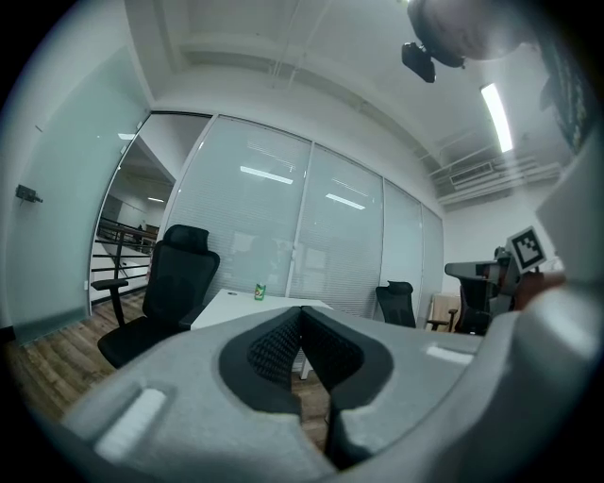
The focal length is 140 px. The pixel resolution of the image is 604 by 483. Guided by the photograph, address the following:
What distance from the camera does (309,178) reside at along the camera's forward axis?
1348 mm

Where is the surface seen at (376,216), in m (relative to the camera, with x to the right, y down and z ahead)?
(0.899, -0.289, 1.608)

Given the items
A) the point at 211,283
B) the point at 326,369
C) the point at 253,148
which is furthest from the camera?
the point at 253,148

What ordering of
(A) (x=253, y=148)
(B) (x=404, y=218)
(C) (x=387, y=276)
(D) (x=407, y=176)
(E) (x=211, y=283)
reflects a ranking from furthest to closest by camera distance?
1. (D) (x=407, y=176)
2. (B) (x=404, y=218)
3. (C) (x=387, y=276)
4. (A) (x=253, y=148)
5. (E) (x=211, y=283)

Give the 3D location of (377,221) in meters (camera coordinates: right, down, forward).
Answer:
(0.923, -0.232, 1.608)

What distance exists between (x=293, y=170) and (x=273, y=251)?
2.631 feet

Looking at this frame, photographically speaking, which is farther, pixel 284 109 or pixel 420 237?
pixel 420 237

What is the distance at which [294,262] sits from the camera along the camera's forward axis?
1.199 m

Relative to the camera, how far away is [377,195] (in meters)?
1.669

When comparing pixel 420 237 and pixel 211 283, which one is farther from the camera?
pixel 420 237

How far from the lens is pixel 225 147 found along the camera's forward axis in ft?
3.602

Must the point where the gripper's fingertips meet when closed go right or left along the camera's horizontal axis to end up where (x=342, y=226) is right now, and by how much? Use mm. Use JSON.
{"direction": "right", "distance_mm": 398}

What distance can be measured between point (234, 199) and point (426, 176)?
3690 millimetres

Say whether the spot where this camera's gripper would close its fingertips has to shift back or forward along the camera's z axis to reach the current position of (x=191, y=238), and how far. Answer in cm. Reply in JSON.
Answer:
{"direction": "forward", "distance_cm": 73.0}

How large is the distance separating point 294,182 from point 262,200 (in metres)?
0.358

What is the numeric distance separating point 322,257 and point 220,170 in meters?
1.203

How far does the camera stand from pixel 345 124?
1674 mm

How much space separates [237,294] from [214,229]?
1.760 feet

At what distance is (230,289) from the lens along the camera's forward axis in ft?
3.337

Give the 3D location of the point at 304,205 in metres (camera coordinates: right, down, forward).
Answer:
(0.021, -0.325, 1.295)

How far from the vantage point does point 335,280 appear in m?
1.320

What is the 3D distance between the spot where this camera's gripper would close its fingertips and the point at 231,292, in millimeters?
981

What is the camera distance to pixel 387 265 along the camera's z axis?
159.0cm

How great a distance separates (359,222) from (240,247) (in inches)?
48.16

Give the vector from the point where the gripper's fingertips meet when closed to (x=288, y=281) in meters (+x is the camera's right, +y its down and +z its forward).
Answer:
(-0.124, 0.294, 1.050)

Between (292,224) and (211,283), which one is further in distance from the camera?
(292,224)

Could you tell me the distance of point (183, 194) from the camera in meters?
0.949
